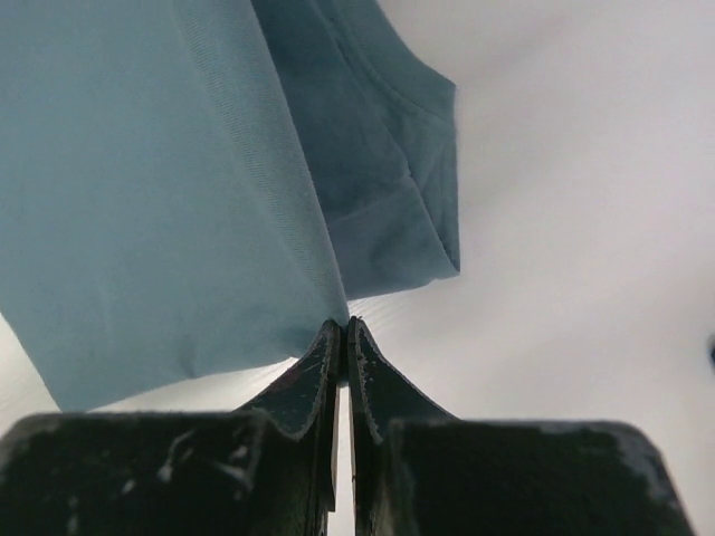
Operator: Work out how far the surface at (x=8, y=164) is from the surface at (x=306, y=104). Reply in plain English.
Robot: The surface at (x=8, y=164) and the surface at (x=306, y=104) sit about 152 millimeters from each other.
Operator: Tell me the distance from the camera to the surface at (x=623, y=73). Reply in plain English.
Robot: The distance between the lens and the surface at (x=623, y=73) is 261 millimeters.
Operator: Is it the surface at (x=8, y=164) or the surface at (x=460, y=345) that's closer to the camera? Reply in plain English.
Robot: In the comparison between the surface at (x=8, y=164) and the surface at (x=460, y=345), the closer to the camera is the surface at (x=8, y=164).
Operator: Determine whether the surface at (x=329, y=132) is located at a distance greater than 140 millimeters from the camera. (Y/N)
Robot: Y
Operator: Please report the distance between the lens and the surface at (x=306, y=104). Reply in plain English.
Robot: The depth of the surface at (x=306, y=104) is 221 millimeters.
